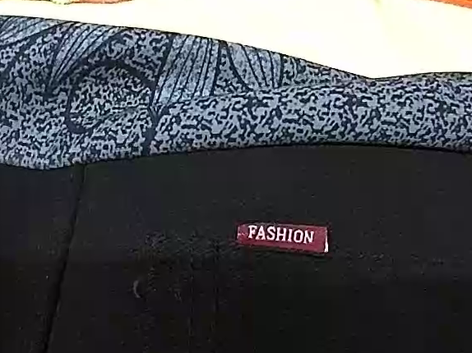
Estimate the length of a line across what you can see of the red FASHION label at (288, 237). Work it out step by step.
Physical size ≈ 2.6 cm
Edges: (235, 235), (329, 240)
Size in pixels = √((329 - 235)² + (240 - 235)²) = 94 px
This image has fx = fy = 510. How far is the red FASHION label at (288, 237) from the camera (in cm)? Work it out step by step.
Depth = focal length × physical size / size in pixels = 510 × 2.6 / 94 = 14.1 cm
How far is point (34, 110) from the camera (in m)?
0.150
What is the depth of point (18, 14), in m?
0.174
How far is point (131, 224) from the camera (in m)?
0.142
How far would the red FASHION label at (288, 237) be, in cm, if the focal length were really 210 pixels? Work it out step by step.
Depth = focal length × physical size / size in pixels = 210 × 2.6 / 94 = 5.8 cm
